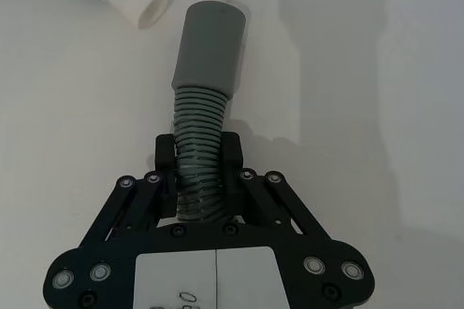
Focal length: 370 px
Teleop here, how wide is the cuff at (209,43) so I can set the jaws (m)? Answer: 0.029 meters
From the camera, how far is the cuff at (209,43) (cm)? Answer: 16.8 centimeters
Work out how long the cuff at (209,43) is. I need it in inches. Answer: 1.6 inches
